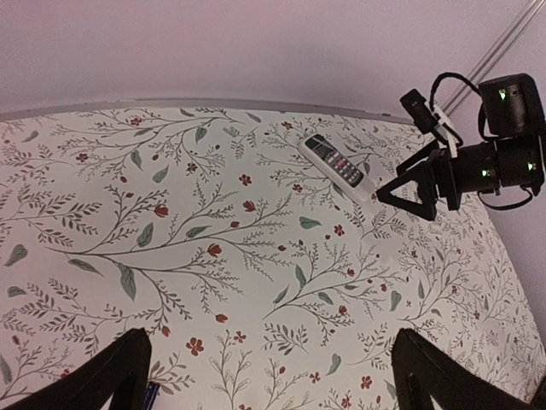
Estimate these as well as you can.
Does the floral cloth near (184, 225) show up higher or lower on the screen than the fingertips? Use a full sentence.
The floral cloth near (184, 225) is higher in the shot.
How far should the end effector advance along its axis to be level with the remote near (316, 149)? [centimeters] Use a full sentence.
The axial distance from the jaws to the remote near (316, 149) is 36.4 cm.
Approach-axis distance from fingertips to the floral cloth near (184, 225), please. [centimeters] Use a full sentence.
The floral cloth near (184, 225) lies ahead of the gripper tips, along the gripper axis, by 20.8 cm.
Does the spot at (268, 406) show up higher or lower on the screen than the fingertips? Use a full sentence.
In the camera image, the spot at (268, 406) appears lower than the fingertips.
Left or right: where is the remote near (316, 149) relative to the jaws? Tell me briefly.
Measured against the claw, the remote near (316, 149) lies right.
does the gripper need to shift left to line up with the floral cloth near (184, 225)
yes
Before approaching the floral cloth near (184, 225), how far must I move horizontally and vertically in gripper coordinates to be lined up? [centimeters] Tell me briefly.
It's 9.5 cm left and 6.9 cm down.
